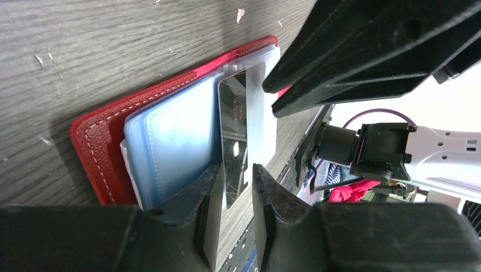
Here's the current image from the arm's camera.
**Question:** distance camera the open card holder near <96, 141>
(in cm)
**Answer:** 7.9

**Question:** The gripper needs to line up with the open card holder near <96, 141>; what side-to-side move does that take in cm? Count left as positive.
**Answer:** 4.4

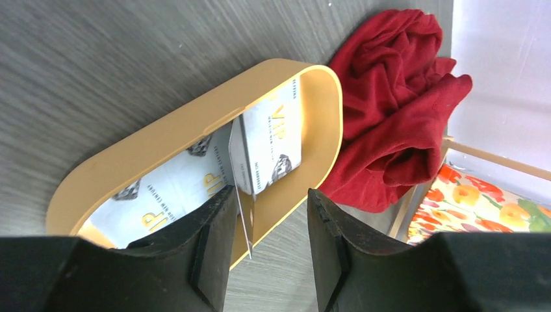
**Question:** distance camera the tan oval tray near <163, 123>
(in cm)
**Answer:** 14.6

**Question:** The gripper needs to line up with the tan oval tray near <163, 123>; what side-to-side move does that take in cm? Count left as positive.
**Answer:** 5.6

